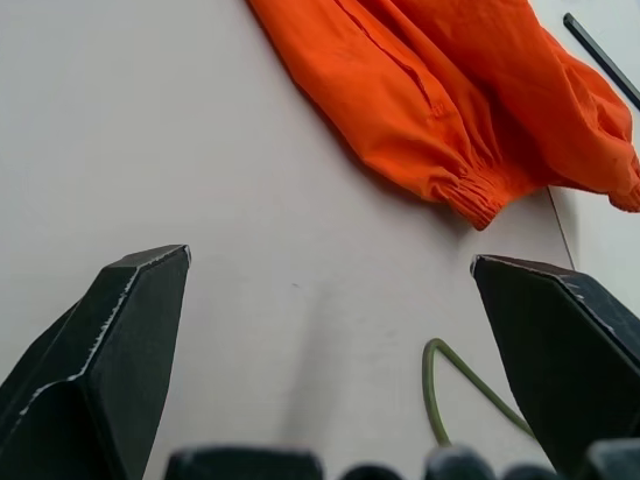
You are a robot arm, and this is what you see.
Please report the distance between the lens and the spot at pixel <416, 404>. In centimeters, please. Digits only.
20.3
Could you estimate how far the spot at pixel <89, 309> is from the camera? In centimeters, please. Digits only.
6.5
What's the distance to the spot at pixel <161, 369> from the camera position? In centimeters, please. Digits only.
8.1
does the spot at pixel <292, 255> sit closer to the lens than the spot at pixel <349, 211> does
Yep.
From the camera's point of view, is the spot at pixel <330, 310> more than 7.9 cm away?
Yep.
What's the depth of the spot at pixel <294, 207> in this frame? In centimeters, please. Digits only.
20.3
